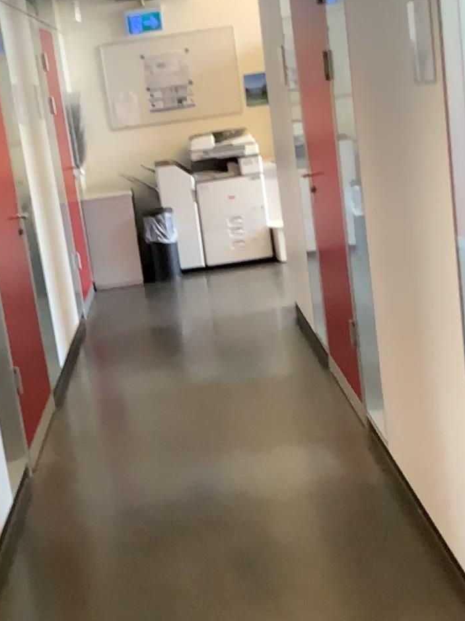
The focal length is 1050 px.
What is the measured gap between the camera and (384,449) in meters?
4.19

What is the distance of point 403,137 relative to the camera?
10.2 ft

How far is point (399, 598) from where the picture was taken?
314 cm

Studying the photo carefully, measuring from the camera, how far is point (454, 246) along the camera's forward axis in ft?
9.04

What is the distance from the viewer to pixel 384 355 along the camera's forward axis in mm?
3846

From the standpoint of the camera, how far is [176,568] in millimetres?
3529

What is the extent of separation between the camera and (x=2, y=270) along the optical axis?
179 inches

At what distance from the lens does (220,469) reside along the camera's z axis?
437 centimetres
